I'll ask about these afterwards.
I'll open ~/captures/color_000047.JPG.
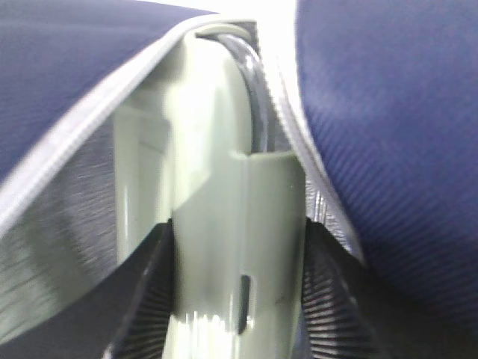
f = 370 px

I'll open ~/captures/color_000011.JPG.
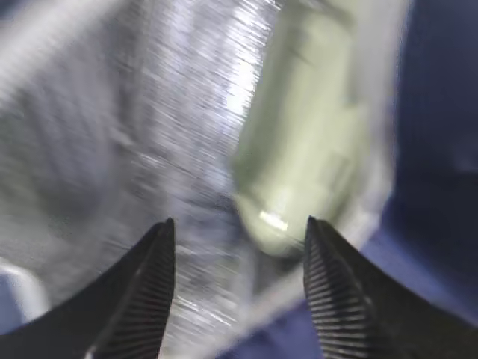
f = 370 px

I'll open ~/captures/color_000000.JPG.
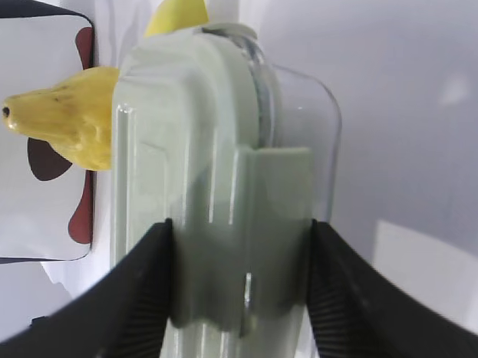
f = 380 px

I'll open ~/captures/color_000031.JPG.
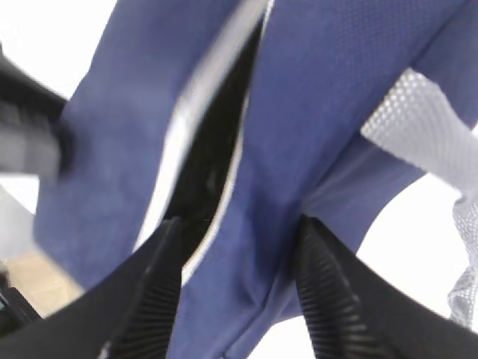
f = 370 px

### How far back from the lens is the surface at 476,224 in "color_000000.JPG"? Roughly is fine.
109 millimetres.

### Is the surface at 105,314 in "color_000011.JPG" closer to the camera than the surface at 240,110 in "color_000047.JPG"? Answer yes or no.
Yes.

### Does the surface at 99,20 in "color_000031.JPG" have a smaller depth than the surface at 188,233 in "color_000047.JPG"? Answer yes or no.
No.

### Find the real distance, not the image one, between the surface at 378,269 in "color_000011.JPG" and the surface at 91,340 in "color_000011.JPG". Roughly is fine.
63 millimetres.

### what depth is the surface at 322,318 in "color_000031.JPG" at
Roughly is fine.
92 millimetres.

